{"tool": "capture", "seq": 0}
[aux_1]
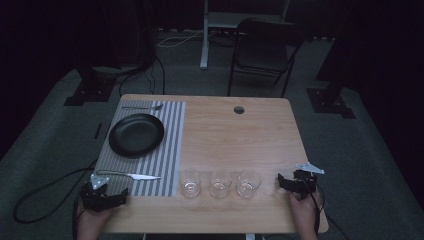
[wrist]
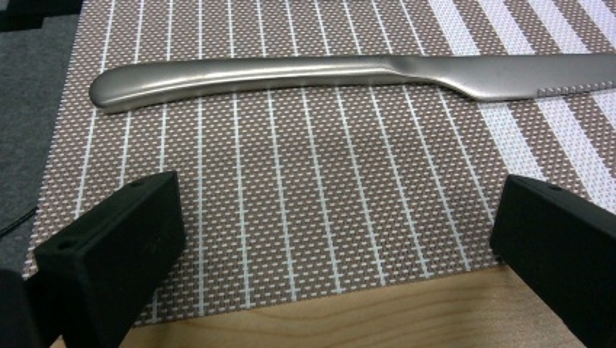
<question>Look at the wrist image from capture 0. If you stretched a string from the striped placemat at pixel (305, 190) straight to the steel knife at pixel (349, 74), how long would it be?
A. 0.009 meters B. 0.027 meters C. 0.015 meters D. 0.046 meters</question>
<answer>D</answer>
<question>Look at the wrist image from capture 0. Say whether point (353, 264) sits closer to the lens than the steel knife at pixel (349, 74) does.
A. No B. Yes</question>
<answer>B</answer>
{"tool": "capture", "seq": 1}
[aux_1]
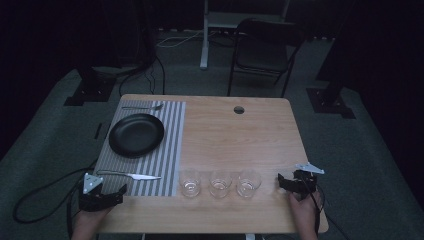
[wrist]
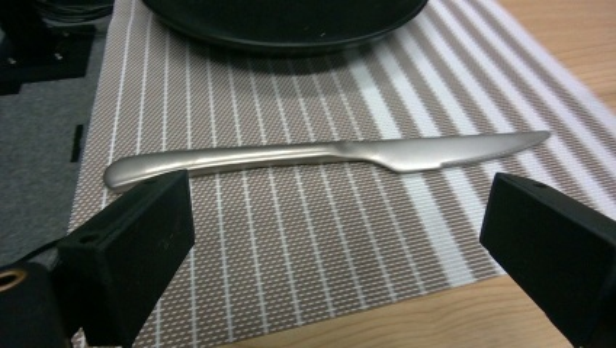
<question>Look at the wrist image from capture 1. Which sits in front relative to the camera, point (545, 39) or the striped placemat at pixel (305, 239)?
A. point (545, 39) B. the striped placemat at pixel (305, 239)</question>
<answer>B</answer>
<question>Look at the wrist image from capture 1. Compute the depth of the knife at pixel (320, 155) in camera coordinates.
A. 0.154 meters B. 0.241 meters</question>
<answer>A</answer>
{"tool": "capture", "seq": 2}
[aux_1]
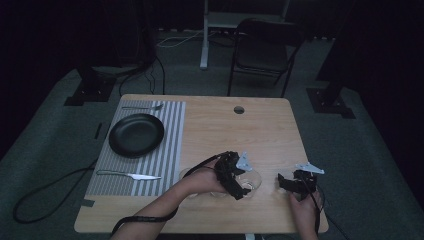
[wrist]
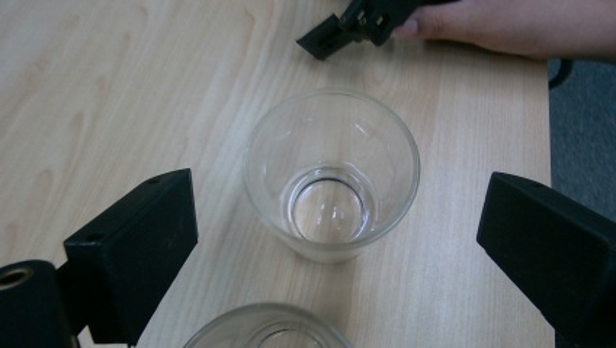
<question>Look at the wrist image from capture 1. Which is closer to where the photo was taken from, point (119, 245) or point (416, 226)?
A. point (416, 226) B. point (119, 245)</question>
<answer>B</answer>
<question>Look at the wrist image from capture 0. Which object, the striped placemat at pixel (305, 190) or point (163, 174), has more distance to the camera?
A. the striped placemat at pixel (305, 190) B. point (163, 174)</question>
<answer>A</answer>
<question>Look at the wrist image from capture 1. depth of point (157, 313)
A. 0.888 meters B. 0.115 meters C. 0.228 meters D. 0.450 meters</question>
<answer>B</answer>
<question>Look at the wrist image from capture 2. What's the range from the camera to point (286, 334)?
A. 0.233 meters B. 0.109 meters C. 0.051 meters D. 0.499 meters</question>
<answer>B</answer>
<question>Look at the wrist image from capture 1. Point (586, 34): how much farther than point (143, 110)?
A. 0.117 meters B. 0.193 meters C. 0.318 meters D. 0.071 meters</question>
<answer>D</answer>
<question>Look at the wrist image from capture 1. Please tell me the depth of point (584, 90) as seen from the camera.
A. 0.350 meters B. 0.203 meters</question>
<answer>B</answer>
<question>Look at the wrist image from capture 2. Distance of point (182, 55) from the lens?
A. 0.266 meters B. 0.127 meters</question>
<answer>A</answer>
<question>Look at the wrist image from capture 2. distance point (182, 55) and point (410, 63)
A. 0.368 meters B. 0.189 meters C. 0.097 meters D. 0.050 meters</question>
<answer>B</answer>
